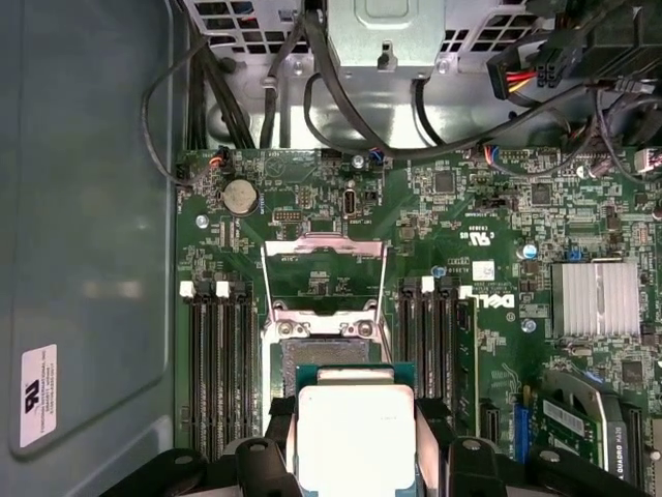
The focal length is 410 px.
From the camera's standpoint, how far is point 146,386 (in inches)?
8.38

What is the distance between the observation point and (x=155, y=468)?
9.4 centimetres

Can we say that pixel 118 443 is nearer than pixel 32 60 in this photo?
No

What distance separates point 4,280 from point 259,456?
0.093 meters

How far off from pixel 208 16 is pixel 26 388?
195mm

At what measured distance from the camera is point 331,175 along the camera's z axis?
24.8 cm

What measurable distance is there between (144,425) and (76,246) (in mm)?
106

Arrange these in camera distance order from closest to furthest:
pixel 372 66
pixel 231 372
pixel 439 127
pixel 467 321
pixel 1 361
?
pixel 1 361 → pixel 372 66 → pixel 467 321 → pixel 231 372 → pixel 439 127

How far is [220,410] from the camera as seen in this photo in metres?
0.241

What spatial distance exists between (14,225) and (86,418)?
8.3 cm

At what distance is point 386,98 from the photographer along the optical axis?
26.4 cm

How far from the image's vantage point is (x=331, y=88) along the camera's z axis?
183mm

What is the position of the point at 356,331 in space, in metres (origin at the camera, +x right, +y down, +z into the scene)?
(0.015, 0.045, 0.237)

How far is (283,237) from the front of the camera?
0.247 metres

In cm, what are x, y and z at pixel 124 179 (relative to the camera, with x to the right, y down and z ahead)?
(-9.8, -3.5, 19.4)

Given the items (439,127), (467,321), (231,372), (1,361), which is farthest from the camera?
(439,127)

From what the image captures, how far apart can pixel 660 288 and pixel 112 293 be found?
300 millimetres

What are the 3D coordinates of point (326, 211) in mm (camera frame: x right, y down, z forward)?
(-3, -25, 247)

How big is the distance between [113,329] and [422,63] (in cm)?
17.6

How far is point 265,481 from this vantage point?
89mm

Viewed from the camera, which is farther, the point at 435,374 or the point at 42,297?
the point at 435,374

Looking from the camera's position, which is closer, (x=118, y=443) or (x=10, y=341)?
(x=10, y=341)

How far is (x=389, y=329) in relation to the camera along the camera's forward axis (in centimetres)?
24.3
